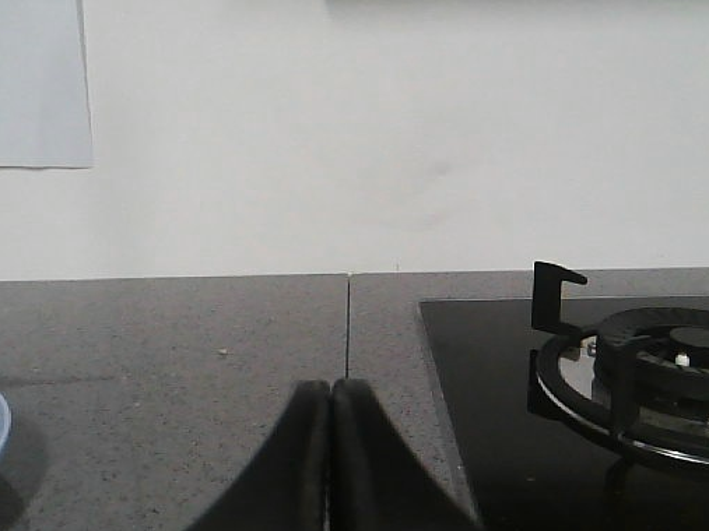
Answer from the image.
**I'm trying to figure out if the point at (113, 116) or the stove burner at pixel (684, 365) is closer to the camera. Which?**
the stove burner at pixel (684, 365)

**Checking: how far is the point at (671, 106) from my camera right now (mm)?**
646 millimeters

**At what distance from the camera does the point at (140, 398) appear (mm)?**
438 millimeters

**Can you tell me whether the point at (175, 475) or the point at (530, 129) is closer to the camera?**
the point at (175, 475)

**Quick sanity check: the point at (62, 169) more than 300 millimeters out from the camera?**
yes

